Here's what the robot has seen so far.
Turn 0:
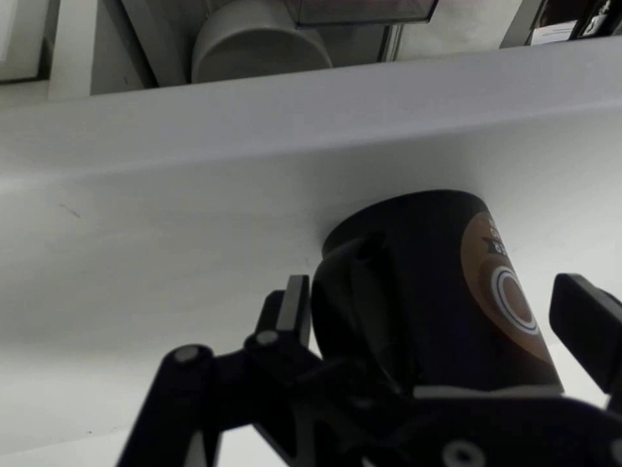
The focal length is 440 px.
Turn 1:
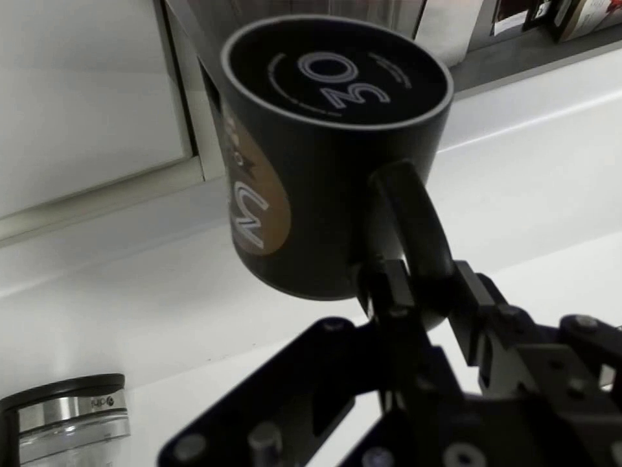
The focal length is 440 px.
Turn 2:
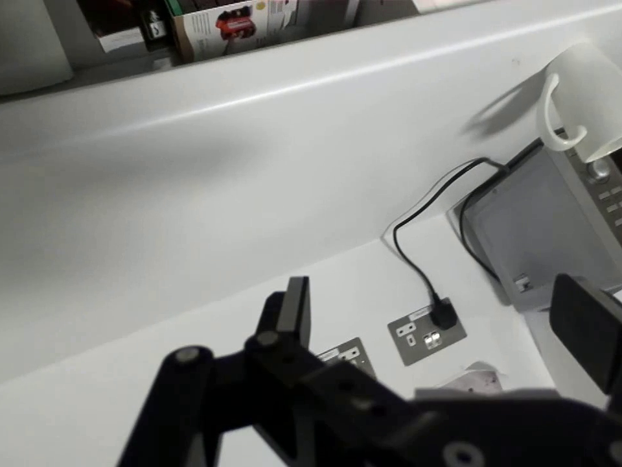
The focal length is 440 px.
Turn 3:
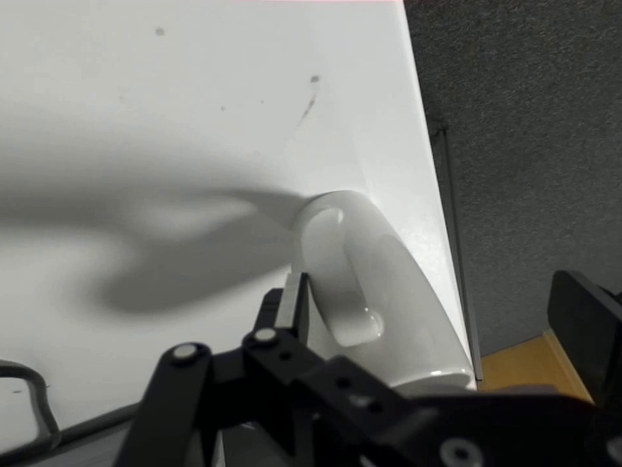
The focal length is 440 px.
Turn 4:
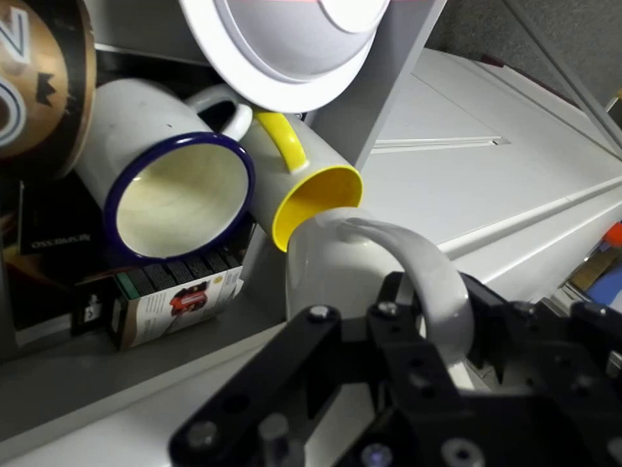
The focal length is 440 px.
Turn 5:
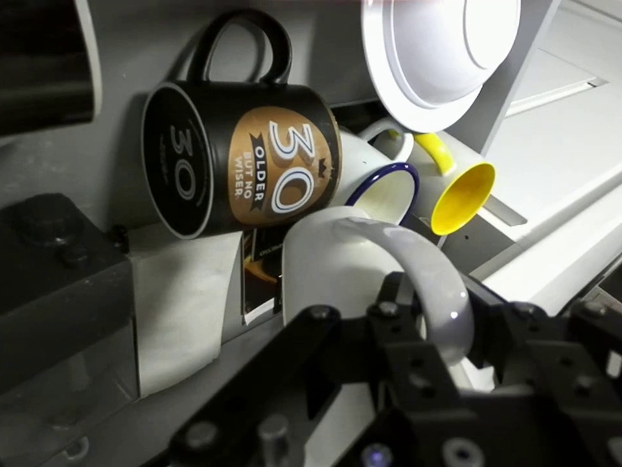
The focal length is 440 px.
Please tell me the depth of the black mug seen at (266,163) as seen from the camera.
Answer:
About 23.8cm
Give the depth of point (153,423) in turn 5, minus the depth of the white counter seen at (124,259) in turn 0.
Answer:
22.5cm
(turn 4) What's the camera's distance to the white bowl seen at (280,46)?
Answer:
About 24.5cm
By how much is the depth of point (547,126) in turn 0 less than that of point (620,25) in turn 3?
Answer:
115.1cm
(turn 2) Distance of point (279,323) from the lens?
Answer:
About 12.5cm
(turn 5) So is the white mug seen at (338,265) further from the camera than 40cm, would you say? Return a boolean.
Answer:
False
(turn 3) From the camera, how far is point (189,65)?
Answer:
About 15.3cm
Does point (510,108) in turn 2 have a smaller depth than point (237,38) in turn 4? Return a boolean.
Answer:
False
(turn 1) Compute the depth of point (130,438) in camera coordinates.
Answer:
About 81.6cm
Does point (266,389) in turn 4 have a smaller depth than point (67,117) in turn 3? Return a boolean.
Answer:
True
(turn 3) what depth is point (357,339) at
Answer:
About 16.0cm
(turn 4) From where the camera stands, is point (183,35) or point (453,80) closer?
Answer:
Point (183,35)
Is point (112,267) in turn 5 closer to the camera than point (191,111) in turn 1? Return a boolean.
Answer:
True
